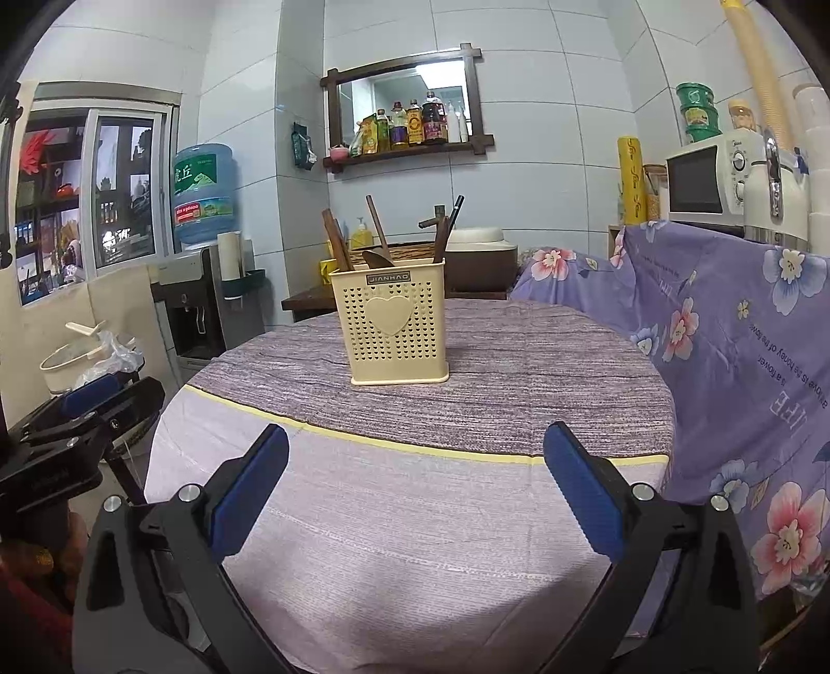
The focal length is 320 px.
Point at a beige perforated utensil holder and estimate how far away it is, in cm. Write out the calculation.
Pixel: (390, 312)
Edge pixels: (341, 324), (444, 320)
Apparent size = √((444 − 341)² + (324 − 320)²) = 103 px
Real size ≈ 13.0 cm
Distance = focal length × real size / apparent size = 320 × 13.0 / 103 = 40.4 cm
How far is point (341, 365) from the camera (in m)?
0.492
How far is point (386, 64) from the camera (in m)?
1.067
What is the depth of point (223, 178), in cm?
94.7
